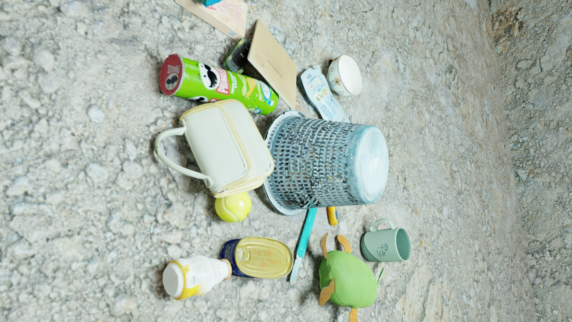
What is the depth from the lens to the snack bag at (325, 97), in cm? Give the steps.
Opposite edges: (309, 67), (341, 121)
Real size parallel to the image plane ≈ 16.1 cm
Size in pixels = sqrt((341 - 309)^2 + (121 - 67)^2) = 63 px
Focal length ≈ 410 px
Depth = focal length * real size / size in pixels = 410 * 16.1 / 63 = 104.8 cm
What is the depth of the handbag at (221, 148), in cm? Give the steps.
Opposite edges: (155, 155), (246, 108)
Real size parallel to the image plane ≈ 17.4 cm
Size in pixels = sqrt((246 - 155)^2 + (155 - 108)^2) = 102 px
Depth = focal length * real size / size in pixels = 410 * 17.4 / 102 = 69.9 cm
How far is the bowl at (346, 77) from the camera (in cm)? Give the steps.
Opposite edges: (344, 54), (344, 96)
Real size parallel to the image plane ≈ 11.3 cm
Size in pixels = 96 - 54 = 42 px
Depth = focal length * real size / size in pixels = 410 * 11.3 / 42 = 110.3 cm
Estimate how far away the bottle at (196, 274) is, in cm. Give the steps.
Opposite edges: (163, 283), (231, 267)
Real size parallel to the image plane ≈ 11.2 cm
Size in pixels = sqrt((231 - 163)^2 + (283 - 267)^2) = 70 px
Depth = focal length * real size / size in pixels = 410 * 11.2 / 70 = 65.6 cm
